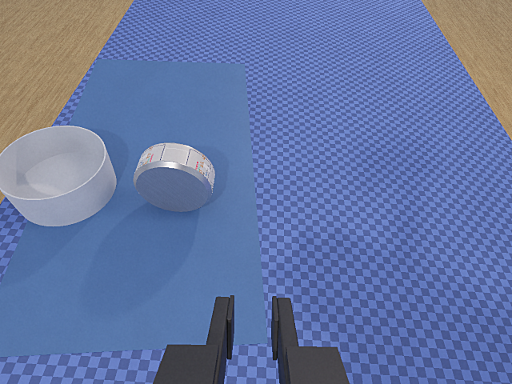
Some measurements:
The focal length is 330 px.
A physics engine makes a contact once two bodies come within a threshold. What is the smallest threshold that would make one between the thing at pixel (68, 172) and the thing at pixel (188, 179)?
3.8 cm
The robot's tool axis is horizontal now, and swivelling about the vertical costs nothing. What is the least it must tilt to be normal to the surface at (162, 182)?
0 degrees
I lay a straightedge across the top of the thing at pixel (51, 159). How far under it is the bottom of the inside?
4.3 cm
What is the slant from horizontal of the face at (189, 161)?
27 degrees
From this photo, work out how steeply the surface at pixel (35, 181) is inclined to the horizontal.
0 degrees
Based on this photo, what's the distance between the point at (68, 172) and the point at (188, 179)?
17.6 cm
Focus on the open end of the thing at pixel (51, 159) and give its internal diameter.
11.0 cm
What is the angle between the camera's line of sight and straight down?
39 degrees
